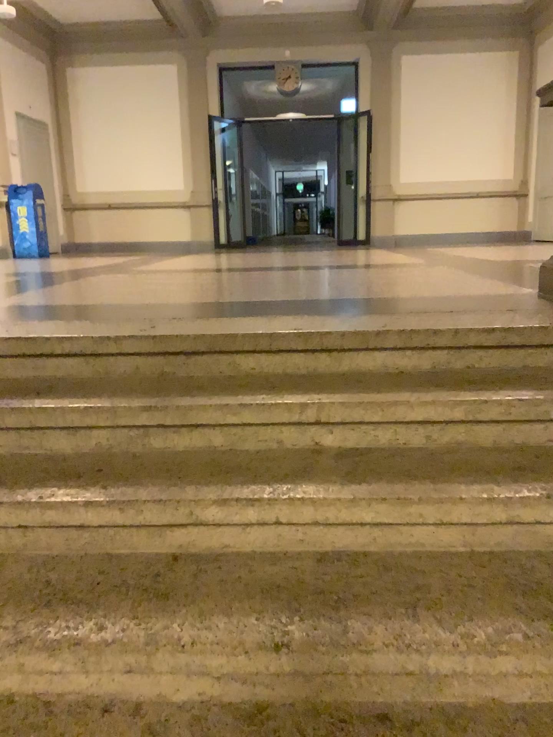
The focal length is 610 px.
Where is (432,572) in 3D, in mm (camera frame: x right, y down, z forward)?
(365, 495, 1429)

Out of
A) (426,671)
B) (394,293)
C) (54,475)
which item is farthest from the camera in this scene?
(394,293)

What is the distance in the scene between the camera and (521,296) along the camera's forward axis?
8.89 ft

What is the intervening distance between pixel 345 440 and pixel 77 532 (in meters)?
0.78

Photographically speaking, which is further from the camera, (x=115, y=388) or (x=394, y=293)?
(x=394, y=293)

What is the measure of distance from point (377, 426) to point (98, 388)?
36.7 inches

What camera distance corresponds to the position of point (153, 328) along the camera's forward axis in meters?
2.20

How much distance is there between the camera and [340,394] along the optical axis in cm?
184

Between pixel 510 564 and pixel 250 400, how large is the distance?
0.82 m

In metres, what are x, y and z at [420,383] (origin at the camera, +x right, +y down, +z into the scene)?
(0.47, 0.07, 1.98)

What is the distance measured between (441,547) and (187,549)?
635 mm

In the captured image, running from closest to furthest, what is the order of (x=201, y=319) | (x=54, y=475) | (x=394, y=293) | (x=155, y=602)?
(x=155, y=602), (x=54, y=475), (x=201, y=319), (x=394, y=293)

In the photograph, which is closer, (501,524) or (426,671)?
(426,671)

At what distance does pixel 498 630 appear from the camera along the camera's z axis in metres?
1.23

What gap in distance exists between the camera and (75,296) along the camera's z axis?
298 centimetres

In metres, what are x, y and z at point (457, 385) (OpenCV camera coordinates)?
(0.58, 0.08, 1.94)

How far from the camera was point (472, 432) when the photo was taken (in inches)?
70.5

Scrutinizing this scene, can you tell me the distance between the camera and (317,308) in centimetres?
248

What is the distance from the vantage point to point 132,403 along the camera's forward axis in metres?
1.85

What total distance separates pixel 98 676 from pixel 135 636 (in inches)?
4.9

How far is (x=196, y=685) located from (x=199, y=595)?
18cm

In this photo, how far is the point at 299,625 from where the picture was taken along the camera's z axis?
125 centimetres
